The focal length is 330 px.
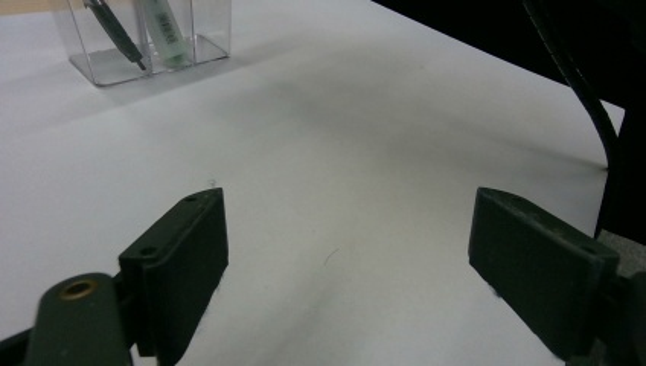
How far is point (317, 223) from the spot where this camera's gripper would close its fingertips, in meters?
0.094

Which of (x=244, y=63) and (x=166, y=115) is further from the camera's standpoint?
(x=244, y=63)

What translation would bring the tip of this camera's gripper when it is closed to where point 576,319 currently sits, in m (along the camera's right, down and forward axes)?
(0.042, 0.020, -0.046)

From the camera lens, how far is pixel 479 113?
354 millimetres

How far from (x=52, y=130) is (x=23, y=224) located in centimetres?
8.0

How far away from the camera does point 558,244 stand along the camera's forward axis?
0.231 feet

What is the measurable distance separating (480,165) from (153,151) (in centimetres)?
25.8

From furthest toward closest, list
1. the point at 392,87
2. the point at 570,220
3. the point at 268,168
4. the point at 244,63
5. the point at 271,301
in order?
1. the point at 392,87
2. the point at 244,63
3. the point at 570,220
4. the point at 268,168
5. the point at 271,301

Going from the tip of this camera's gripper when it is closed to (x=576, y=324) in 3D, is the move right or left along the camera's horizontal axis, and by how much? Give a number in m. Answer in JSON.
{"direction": "right", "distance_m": 0.042}

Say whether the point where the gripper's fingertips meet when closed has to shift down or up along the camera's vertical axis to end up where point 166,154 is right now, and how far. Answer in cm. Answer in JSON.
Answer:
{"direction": "up", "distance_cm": 2.7}

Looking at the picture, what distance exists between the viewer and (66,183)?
0.188 metres

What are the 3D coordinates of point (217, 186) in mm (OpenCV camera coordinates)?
(-67, 2, 210)

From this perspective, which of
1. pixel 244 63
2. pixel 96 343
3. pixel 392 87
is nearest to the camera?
pixel 96 343

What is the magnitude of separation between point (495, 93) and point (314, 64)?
223 mm

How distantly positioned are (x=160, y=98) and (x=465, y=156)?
26.0 cm

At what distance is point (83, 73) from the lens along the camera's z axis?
26.0 centimetres

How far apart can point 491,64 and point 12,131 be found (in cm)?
52.5

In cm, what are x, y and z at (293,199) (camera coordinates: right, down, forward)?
(-1.9, 1.0, 21.5)

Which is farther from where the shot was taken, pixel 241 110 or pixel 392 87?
pixel 392 87

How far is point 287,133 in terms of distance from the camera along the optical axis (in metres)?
0.264

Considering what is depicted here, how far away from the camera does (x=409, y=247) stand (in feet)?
0.673

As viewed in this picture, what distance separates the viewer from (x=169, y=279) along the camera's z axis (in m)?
0.064

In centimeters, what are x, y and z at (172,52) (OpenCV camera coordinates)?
(-12.8, -11.2, 28.1)

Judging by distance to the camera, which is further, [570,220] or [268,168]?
[570,220]

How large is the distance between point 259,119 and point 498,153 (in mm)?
219

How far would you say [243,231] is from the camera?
190 mm

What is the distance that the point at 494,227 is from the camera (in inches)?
3.51
